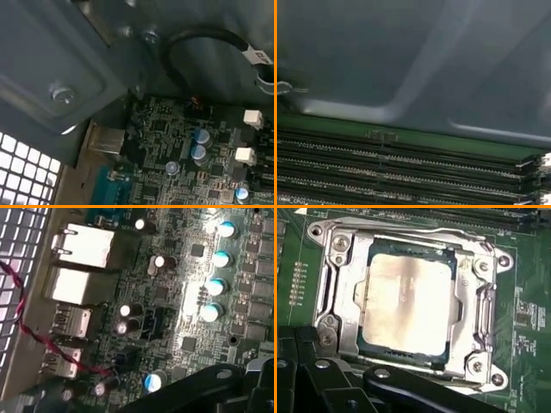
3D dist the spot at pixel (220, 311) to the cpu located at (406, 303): 90 millimetres
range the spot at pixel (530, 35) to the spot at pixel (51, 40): 156 millimetres
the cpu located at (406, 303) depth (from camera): 162 millimetres
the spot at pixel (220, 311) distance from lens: 170 millimetres
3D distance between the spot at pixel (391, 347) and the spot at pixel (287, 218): 80 millimetres
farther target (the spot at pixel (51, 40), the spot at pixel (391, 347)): the spot at pixel (391, 347)
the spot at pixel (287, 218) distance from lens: 181 millimetres
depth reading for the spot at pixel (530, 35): 113 millimetres
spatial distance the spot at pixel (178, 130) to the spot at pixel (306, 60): 82 millimetres
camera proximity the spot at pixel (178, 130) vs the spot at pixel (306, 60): the spot at pixel (306, 60)
